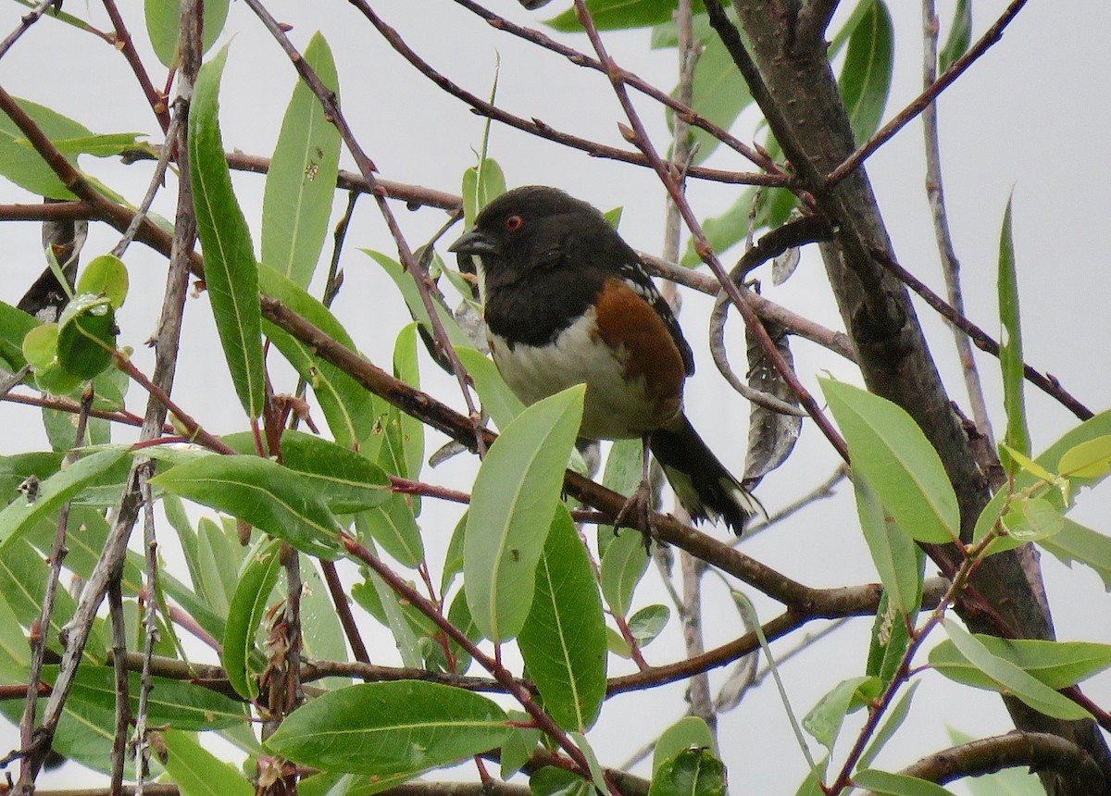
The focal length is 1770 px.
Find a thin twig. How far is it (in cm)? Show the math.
Position in the image: (979, 337)
Endpoints: (871, 252), (1091, 416)
Apparent span = √((1091 - 871)² + (416 - 252)²) = 274 px
True span ≈ 9.5 cm
Depth = focal length × true span / apparent span = 1770 × 9.5 / 274 = 61.4 cm
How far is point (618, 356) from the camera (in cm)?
80.8
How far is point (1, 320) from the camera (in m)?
0.545
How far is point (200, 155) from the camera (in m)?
0.487
